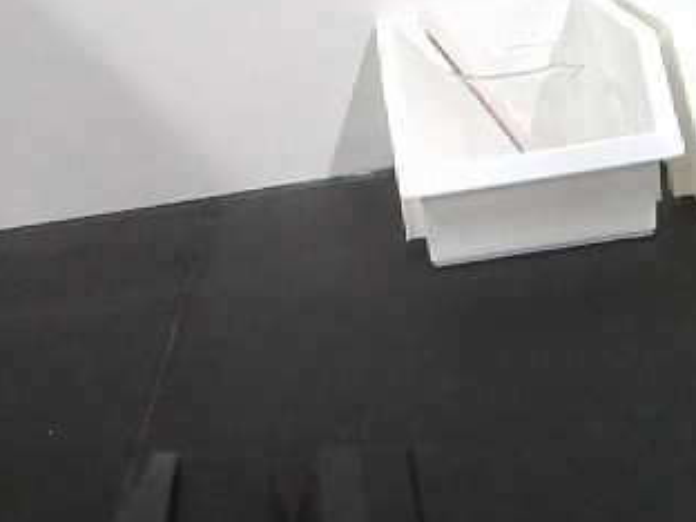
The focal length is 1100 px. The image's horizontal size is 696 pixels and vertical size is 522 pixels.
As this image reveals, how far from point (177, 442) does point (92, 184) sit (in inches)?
15.04

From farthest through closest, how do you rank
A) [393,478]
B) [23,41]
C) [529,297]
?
[23,41]
[529,297]
[393,478]

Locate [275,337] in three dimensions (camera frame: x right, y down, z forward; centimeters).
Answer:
(-4.0, 4.2, 59.9)

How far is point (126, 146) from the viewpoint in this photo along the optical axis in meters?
0.834

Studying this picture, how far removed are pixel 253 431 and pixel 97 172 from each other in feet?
1.292

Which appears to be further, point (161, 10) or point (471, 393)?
point (161, 10)

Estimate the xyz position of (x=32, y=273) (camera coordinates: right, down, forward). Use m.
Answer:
(-0.219, 0.009, 0.755)

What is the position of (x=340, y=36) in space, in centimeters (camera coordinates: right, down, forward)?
(-0.6, -16.4, 80.5)

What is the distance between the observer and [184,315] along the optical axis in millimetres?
649

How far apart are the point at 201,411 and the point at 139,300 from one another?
16.4cm

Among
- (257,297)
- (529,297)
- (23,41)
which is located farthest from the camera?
(23,41)

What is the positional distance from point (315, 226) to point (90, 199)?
0.208 meters

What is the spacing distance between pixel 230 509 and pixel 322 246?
609 millimetres

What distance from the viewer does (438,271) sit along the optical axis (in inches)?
25.44

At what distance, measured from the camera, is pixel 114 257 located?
29.82 inches

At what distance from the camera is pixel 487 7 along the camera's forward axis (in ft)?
2.578

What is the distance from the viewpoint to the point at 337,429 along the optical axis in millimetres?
500

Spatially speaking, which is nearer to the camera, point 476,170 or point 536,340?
point 536,340

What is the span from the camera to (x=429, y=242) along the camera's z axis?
640 millimetres

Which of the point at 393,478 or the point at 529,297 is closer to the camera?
the point at 393,478

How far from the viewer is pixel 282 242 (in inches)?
28.82

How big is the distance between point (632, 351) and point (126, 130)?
0.453m

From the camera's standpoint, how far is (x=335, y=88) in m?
0.819
